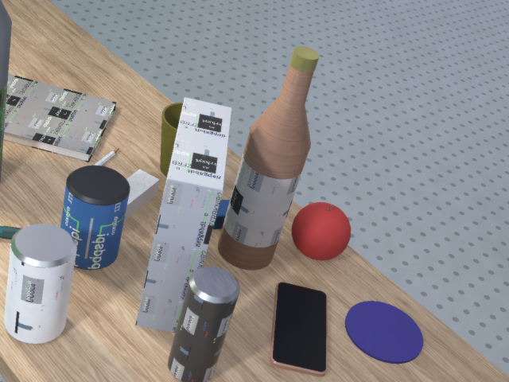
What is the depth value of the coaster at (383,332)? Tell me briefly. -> Looks like 102.3 cm.
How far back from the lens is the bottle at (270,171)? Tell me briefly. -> The camera is 96.8 cm from the bottle at (270,171).
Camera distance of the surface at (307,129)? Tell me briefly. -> About 96.6 cm from the camera.
